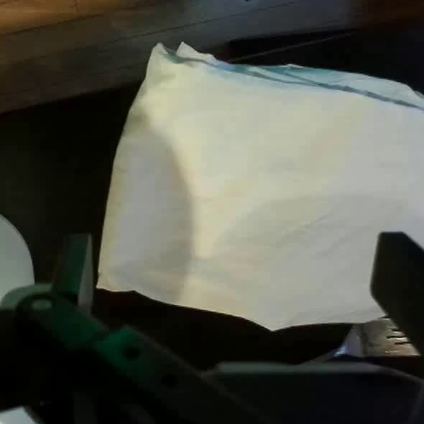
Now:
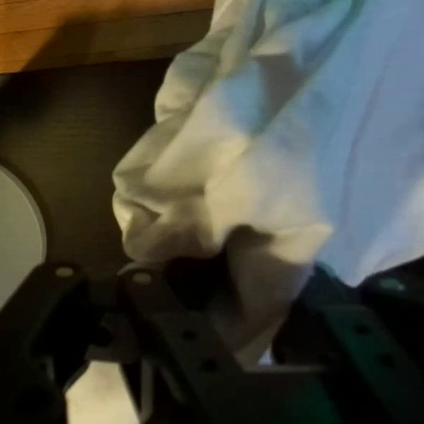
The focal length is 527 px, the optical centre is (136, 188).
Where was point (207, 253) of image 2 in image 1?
moved
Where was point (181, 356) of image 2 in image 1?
on the gripper
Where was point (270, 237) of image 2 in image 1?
moved
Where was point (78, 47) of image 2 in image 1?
out of view
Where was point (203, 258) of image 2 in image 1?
moved
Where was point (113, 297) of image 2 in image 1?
on the gripper
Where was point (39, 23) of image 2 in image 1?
out of view
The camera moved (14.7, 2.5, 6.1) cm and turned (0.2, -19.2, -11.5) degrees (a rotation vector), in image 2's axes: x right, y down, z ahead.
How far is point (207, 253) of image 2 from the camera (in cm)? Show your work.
In image 1: it moved, so can't triangulate
Depth ≈ 13.7 cm
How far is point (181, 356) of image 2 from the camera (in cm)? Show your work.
In image 1: it moves with the camera, so can't triangulate
Depth ≈ 9.2 cm
